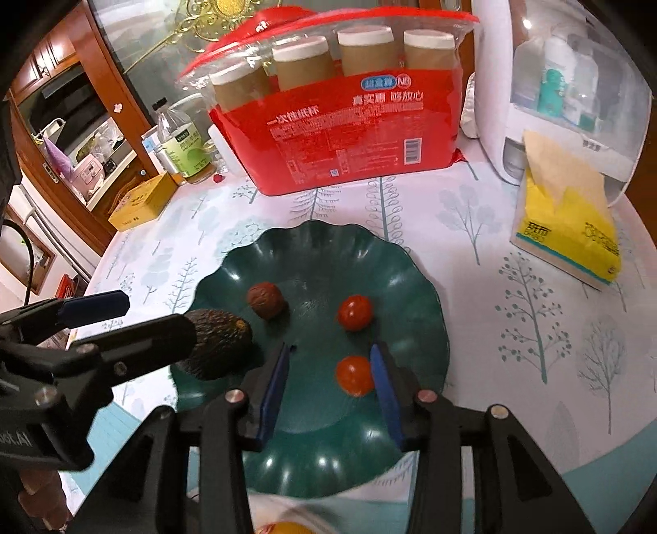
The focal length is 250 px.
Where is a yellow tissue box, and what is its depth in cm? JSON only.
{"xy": [142, 204], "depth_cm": 37.5}
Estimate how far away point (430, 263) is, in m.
0.221
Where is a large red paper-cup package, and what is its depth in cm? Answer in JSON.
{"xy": [341, 95], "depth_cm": 19.4}
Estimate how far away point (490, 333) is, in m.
0.174
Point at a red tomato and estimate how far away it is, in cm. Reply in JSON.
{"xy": [354, 314], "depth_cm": 18.5}
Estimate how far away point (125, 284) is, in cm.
32.7
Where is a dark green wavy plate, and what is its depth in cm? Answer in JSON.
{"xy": [329, 444], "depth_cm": 15.4}
